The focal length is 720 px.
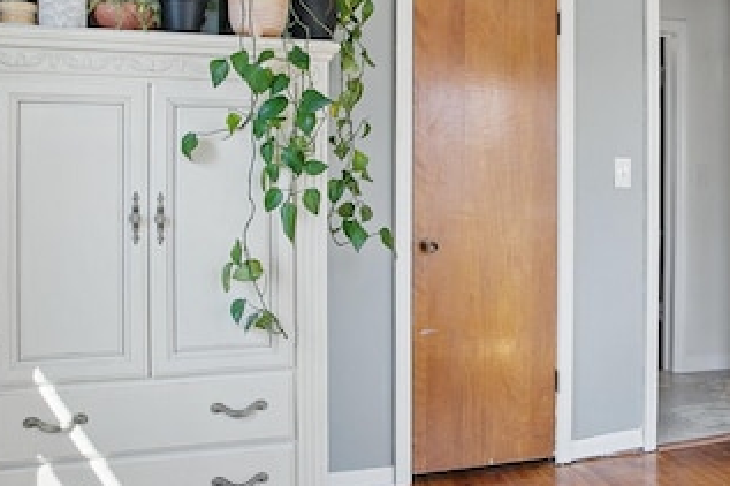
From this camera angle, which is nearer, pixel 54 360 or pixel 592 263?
pixel 54 360

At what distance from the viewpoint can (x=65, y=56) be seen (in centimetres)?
206

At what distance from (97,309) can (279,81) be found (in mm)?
804

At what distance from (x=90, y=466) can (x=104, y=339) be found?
0.35m

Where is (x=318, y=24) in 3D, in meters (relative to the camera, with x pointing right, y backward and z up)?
(-0.13, -2.17, 0.66)

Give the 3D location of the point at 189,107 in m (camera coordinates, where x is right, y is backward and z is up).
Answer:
(-0.48, -2.13, 0.39)

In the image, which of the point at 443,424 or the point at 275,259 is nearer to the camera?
the point at 275,259

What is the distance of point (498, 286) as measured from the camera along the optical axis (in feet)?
9.34

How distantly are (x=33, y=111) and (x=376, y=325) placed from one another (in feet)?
4.40

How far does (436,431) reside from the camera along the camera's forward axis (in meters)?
2.87

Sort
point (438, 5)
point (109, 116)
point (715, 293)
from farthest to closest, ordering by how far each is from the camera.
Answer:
point (715, 293) > point (438, 5) > point (109, 116)

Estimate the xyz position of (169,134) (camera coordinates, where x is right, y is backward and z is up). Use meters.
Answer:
(-0.54, -2.13, 0.31)

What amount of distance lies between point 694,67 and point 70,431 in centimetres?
371

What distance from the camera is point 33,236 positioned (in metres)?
2.13

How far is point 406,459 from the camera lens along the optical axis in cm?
284

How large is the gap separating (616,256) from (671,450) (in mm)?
877

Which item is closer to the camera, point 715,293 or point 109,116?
point 109,116

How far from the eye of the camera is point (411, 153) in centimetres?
272

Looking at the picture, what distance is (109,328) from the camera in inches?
85.4

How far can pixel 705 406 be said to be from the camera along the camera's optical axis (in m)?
3.55

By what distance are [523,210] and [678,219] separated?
5.97 ft

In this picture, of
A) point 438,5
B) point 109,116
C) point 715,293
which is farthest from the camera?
point 715,293

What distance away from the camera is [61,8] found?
6.85ft
